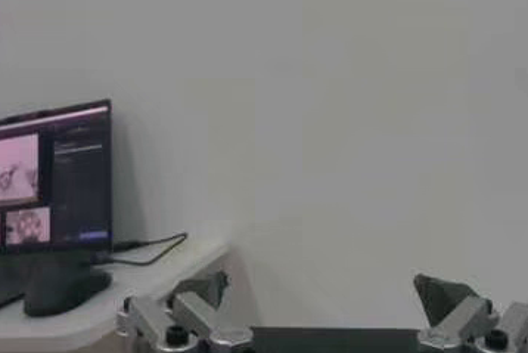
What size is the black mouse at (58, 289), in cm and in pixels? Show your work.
Real size ≈ 8.0 cm
Opposite edges: (27, 289), (103, 289)
Size in pixels = 103 − 27 = 76 px
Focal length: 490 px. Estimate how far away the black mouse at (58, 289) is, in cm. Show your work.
Distance from the camera = focal length × real size ÷ size in pixels = 490 × 8.0 ÷ 76 = 51.6 cm
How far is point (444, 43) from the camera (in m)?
0.678
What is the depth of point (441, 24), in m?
0.678
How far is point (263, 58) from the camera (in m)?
0.760
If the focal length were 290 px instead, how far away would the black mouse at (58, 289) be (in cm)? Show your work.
Distance from the camera = focal length × real size ÷ size in pixels = 290 × 8.0 ÷ 76 = 30.5 cm
